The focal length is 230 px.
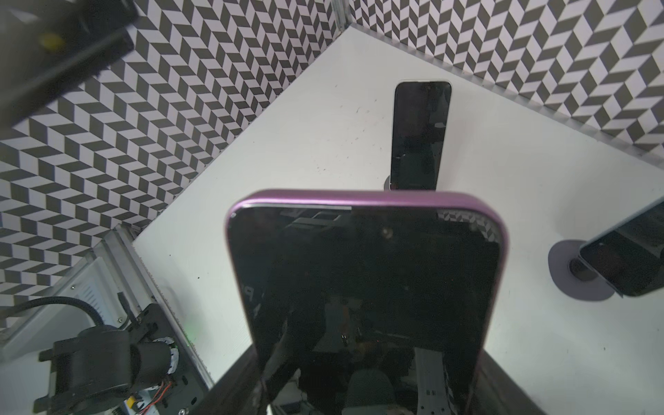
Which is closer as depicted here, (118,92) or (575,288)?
(575,288)

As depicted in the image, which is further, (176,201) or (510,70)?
(176,201)

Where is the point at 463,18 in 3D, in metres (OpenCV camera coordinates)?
(0.201, -0.360, 0.442)

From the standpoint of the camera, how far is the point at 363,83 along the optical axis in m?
0.528

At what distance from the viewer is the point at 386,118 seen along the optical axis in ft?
1.591

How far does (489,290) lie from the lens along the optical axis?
0.061m

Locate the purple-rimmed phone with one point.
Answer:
(366,288)

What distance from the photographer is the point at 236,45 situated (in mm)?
501

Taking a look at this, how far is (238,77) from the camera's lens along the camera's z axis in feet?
1.777

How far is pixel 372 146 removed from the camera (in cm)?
46.7

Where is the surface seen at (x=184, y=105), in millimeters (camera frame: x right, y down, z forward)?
(-369, -227, 492)

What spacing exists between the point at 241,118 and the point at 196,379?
0.540 meters

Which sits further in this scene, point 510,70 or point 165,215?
point 165,215

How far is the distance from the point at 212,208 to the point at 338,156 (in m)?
0.287

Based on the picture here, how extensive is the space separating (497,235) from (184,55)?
61.7cm

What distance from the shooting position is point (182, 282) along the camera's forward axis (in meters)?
0.442

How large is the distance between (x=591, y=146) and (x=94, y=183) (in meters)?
0.916

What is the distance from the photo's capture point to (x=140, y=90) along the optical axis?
430mm
